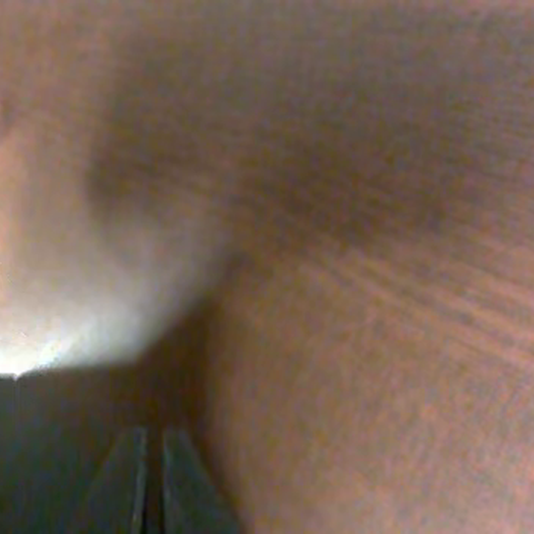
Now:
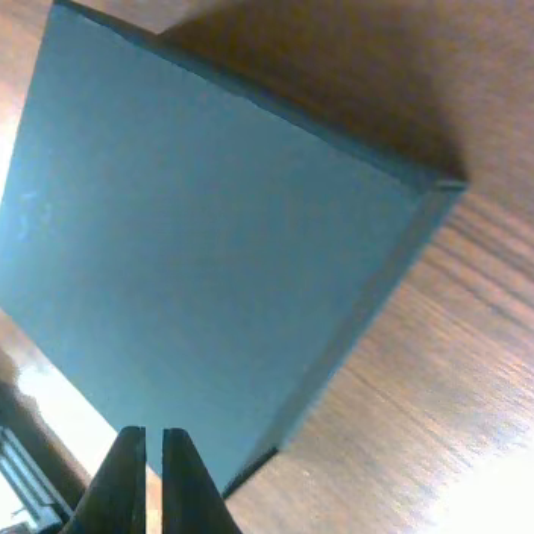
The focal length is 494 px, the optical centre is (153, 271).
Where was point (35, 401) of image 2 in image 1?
out of view
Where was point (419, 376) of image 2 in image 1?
out of view
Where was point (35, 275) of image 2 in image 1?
out of view
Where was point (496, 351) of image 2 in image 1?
out of view
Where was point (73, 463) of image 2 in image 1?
out of view
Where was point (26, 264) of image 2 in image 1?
out of view
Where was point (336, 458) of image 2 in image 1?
out of view
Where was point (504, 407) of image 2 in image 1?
out of view
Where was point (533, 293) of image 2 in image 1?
out of view
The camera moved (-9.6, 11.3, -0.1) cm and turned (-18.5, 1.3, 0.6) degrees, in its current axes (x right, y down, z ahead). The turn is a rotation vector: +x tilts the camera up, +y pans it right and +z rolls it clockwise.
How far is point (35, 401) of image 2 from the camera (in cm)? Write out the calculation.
In image 1: out of view, so can't triangulate
Estimated depth ≈ 45.5 cm
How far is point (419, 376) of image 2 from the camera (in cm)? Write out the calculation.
In image 1: out of view, so can't triangulate
Estimated depth ≈ 24.3 cm
